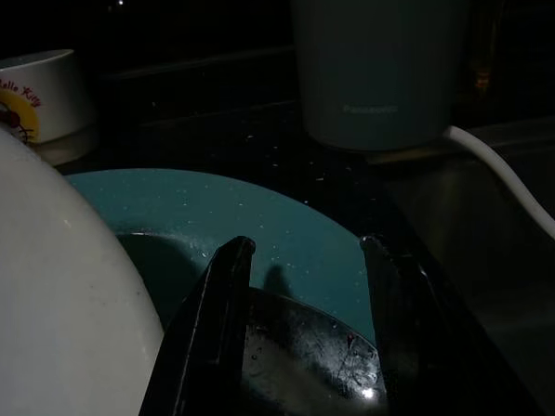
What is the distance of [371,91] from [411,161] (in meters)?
0.076

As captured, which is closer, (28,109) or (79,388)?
(79,388)

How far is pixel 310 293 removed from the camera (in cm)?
15.2

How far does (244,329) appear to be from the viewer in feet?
0.284

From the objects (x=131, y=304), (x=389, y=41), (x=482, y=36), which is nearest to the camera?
(x=131, y=304)

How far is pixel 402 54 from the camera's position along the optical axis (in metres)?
0.231

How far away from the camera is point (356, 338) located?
0.120 m

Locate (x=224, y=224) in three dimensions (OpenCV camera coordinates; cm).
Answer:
(-2.5, 0.8, 18.3)

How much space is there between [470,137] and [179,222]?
0.228 meters

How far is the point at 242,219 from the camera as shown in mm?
183

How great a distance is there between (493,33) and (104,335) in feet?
1.089

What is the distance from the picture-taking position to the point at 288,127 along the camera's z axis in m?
0.340

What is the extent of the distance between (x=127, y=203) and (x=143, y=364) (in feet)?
0.399

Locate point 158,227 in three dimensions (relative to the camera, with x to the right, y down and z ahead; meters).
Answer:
(-0.058, 0.009, 0.186)

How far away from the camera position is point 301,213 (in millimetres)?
180

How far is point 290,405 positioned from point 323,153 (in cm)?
21.0

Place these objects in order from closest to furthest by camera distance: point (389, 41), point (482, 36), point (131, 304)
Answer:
point (131, 304) < point (389, 41) < point (482, 36)

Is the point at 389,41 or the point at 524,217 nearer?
the point at 389,41

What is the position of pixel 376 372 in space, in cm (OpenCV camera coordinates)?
(3.1, 5.1, 11.6)

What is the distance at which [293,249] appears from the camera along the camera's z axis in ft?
0.555

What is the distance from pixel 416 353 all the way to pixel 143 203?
157 mm

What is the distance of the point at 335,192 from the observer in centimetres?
24.7

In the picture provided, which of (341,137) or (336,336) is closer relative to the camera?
(336,336)
